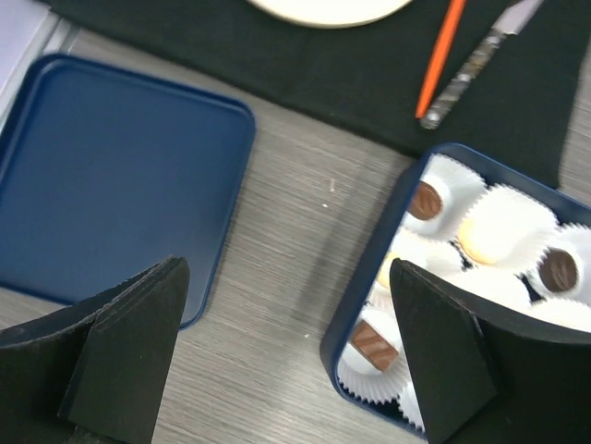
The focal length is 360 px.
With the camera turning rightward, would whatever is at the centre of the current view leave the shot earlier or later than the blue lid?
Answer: Later
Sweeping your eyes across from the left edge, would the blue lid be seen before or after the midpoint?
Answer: Before
